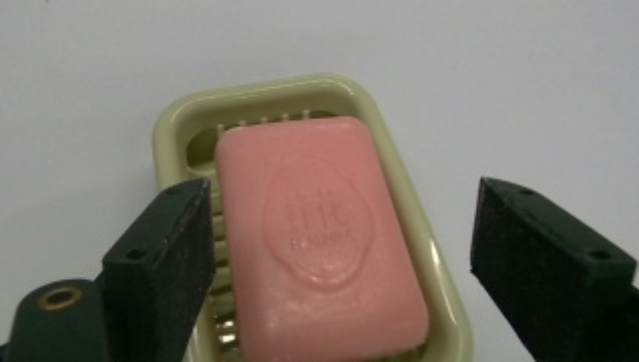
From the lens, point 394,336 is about 0.122 m away.
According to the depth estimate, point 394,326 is 0.122 m from the camera.
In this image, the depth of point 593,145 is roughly 0.214 m.
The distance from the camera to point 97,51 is 0.207 m.
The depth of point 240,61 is 0.214 m.
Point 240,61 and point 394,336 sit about 0.150 m from each other.
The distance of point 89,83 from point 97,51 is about 0.020 m.
